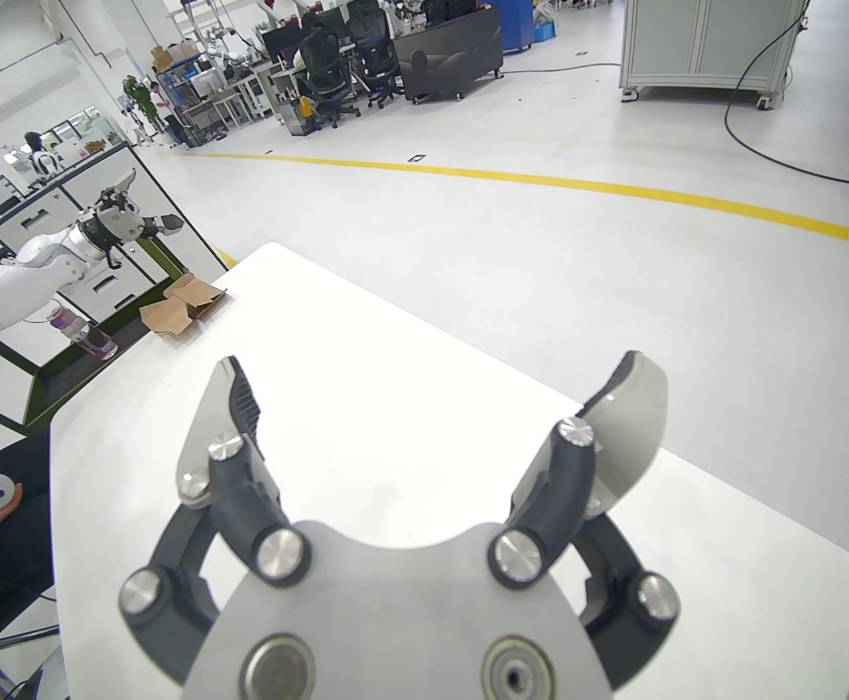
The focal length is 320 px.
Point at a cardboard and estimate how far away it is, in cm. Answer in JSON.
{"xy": [190, 297], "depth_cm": 60.1}
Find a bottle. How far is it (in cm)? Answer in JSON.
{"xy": [77, 329], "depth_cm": 79.1}
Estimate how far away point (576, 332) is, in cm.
109.7
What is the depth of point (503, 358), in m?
1.103
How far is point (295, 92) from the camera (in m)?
2.789
